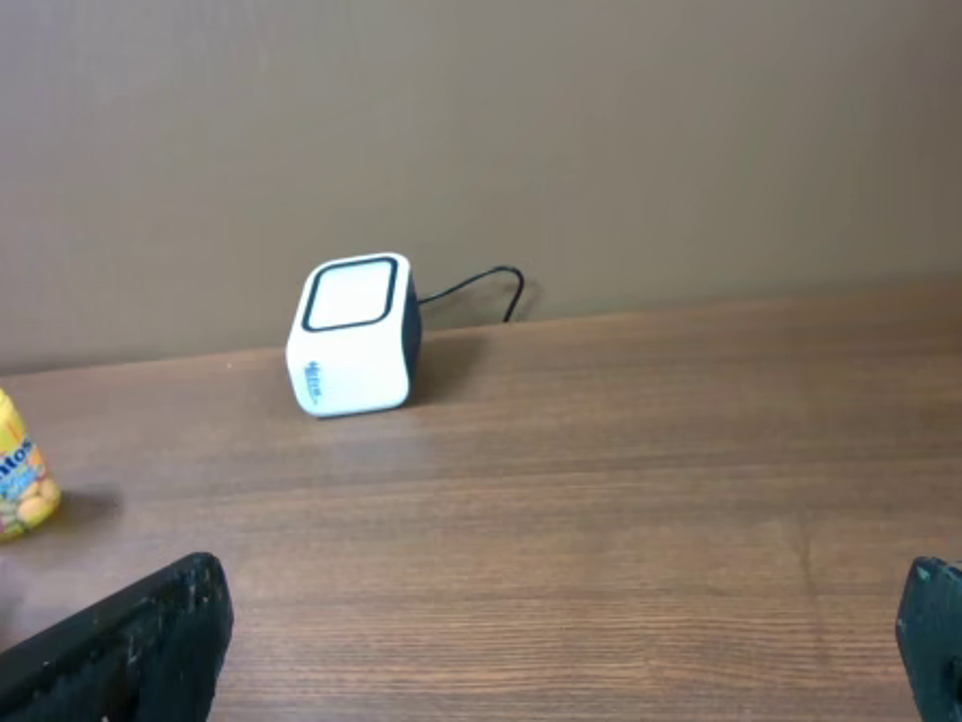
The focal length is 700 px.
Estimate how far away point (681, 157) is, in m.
0.583
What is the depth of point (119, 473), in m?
0.505
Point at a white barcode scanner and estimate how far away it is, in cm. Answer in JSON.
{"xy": [359, 325], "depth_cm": 52.3}
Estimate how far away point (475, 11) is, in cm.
54.9
